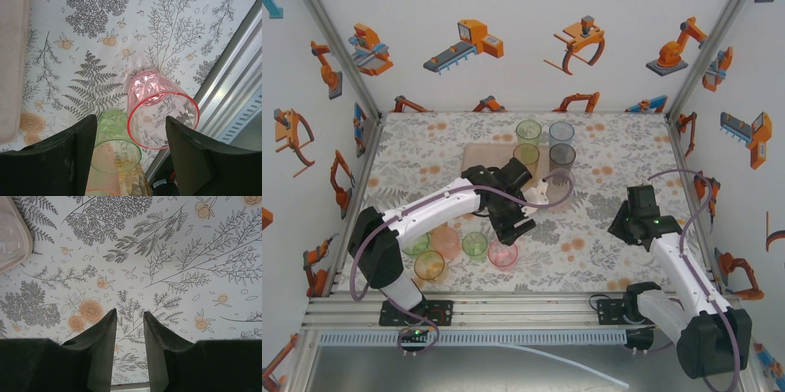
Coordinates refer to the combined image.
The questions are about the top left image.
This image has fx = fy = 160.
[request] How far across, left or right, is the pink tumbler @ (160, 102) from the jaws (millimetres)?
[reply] right by 50 millimetres
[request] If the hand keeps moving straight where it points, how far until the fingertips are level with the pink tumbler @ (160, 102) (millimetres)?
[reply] 87 millimetres
